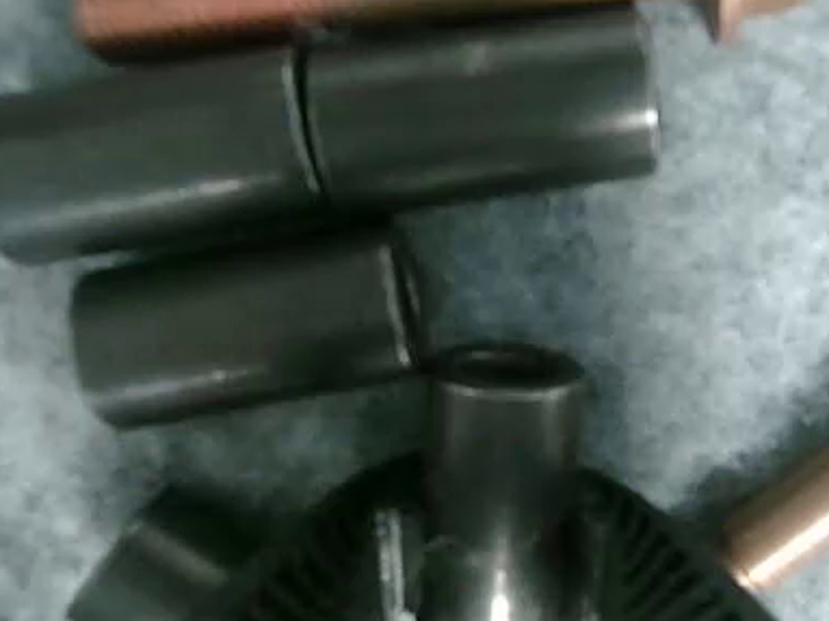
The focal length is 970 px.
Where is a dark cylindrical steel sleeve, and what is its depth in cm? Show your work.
Location: (232, 329)
Opposite edges: (77, 353), (415, 302)
Size in pixels = sqrt((415 - 77)**2 + (353 - 302)**2) = 342 px
Physical size ~ 3.4 cm
Depth = focal length * physical size / size in pixels = 970 * 3.4 / 342 = 9.6 cm
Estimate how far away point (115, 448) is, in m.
0.114
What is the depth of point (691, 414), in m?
0.115
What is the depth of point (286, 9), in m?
0.097
